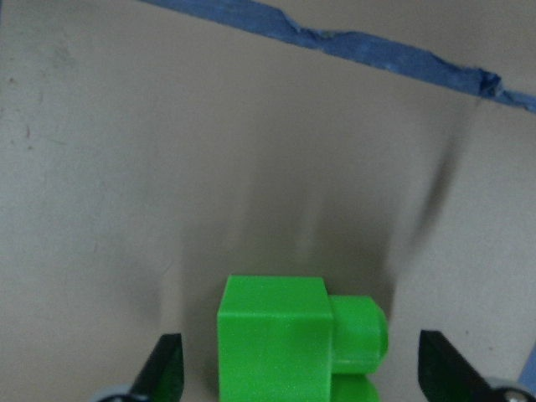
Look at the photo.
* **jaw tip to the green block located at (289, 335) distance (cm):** 3.8
